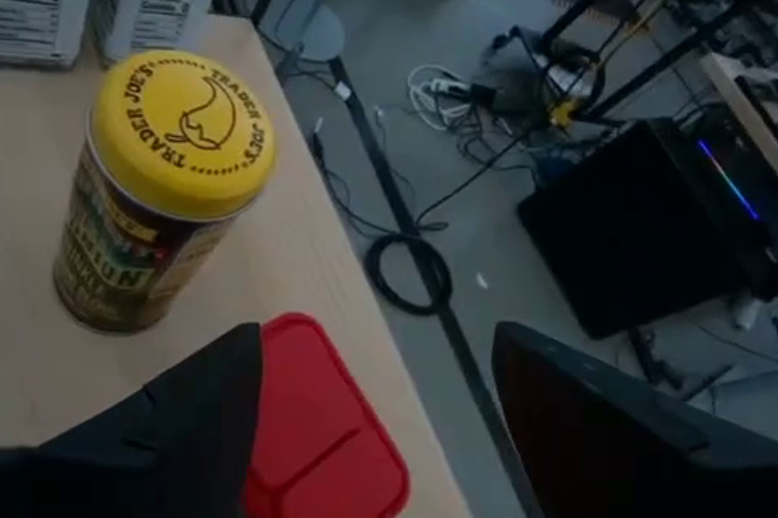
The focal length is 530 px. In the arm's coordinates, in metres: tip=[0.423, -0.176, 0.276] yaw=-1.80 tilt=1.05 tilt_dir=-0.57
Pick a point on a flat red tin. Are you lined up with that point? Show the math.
Flat red tin: pixel (323, 446)
Going straight down, the gripper lands at: (282, 409)
Error right in the image ≈ 0.014 m
Error up in the image ≈ -0.008 m
Image right, in the arm's axes = (cos(yaw), sin(yaw)) = (cos(-1.80), sin(-1.80)) = (-0.227, -0.974)
Image up, in the arm's axes = (-sin(yaw), cos(yaw)) = (0.974, -0.227)
Move = error right * image right + error up * image up = 0.014 * (-0.227, -0.974) + (-0.008) * (0.974, -0.227) = (-0.011, -0.012) m
Target = tip + move = (0.423, -0.176) + (-0.011, -0.012) = (0.412, -0.188) m
Distance to move = sqrt((-0.011)^2 + (-0.012)^2) = 0.016 m
Lined up (within 0.02 m)? 0.016 < 0.02, so yes
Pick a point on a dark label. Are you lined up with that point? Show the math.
Dark label: pixel (121, 244)
Going straight down, the gripper lands at: (282, 409)
Error right in the image ≈ -0.050 m
Error up in the image ≈ 0.040 m
Image right, in the arm's axes = (cos(yaw), sin(yaw)) = (cos(-1.80), sin(-1.80)) = (-0.227, -0.974)
Image up, in the arm's axes = (-sin(yaw), cos(yaw)) = (0.974, -0.227)
Move = error right * image right + error up * image up = -0.050 * (-0.227, -0.974) + 0.040 * (0.974, -0.227) = (0.050, 0.040) m
Target = tip + move = (0.423, -0.176) + (0.050, 0.040) = (0.473, -0.136) m
Distance to move = sqrt(0.050^2 + 0.040^2) = 0.064 m
Lined up (within 0.02 m)? 0.064 >= 0.02, so no
